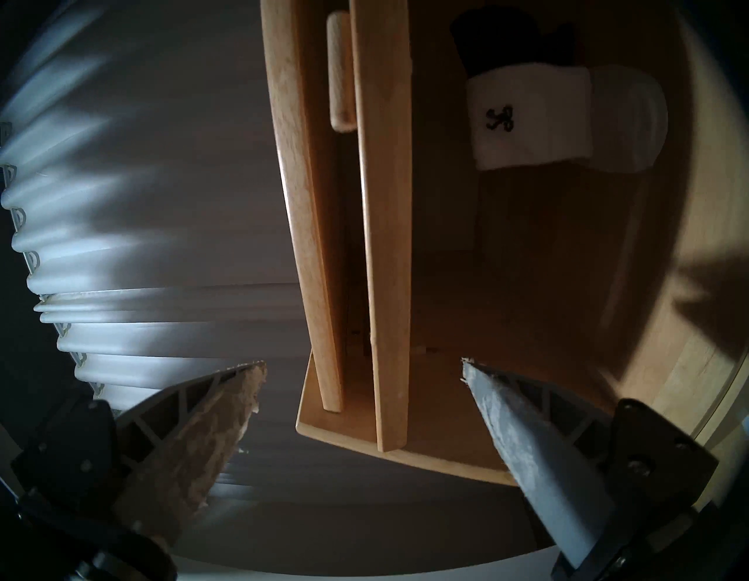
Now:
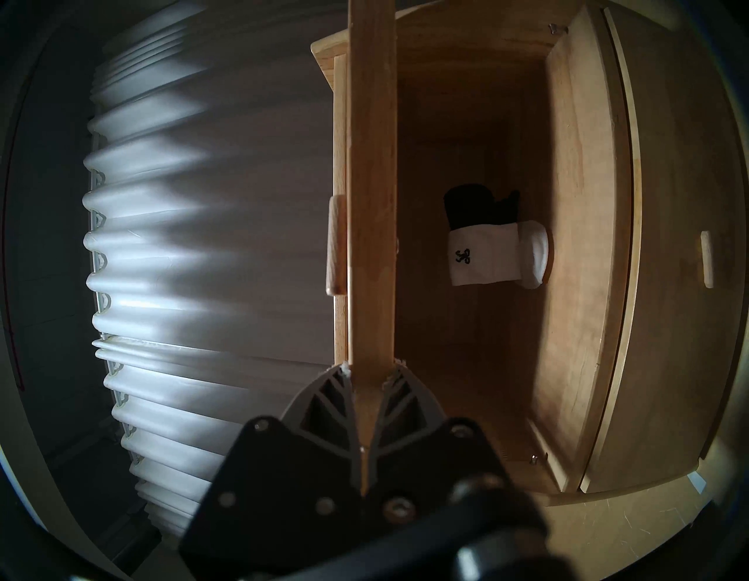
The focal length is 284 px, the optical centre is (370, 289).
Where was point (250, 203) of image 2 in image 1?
[161, 99]
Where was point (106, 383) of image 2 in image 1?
[59, 347]
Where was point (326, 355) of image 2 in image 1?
[286, 272]
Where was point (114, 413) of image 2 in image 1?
[77, 374]
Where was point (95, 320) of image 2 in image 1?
[29, 283]
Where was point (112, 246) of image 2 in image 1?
[26, 197]
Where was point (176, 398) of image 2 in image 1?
[133, 346]
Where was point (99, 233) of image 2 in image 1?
[12, 187]
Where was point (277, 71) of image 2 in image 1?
out of view
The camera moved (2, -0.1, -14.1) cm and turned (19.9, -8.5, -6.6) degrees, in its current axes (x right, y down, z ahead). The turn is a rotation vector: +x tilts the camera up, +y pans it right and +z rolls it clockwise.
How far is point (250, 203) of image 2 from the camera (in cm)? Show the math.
In image 1: (161, 99)
Lens distortion: too large to triangulate
Estimated depth ≈ 117.1 cm
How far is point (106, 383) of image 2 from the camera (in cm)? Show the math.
In image 1: (59, 347)
Lens distortion: too large to triangulate
Estimated depth ≈ 140.3 cm
